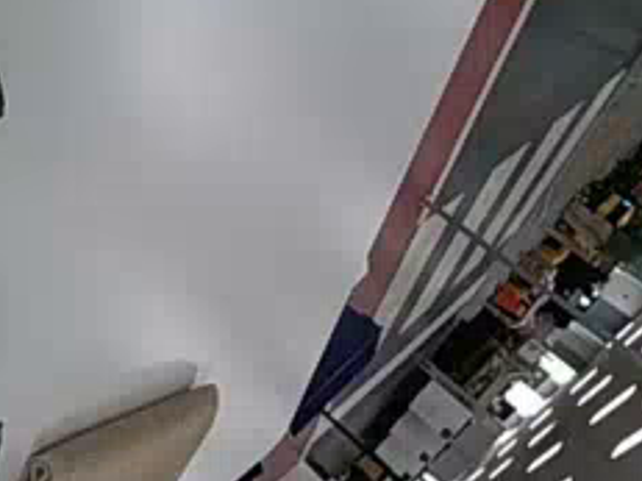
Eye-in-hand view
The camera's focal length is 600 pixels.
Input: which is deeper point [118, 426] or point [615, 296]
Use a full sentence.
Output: Of point [118, 426] and point [615, 296], the one with the larger depth is point [615, 296].
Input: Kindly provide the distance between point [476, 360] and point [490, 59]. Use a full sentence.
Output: The vector from point [476, 360] to point [490, 59] has a length of 21.2 ft.
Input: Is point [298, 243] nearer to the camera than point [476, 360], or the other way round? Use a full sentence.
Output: Of point [476, 360] and point [298, 243], the one in front from the camera's view is point [298, 243].
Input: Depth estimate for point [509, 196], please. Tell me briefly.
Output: The depth at point [509, 196] is 18.8 ft.
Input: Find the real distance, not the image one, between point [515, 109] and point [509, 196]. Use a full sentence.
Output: A string stretched from point [515, 109] to point [509, 196] would measure 5.7 ft.
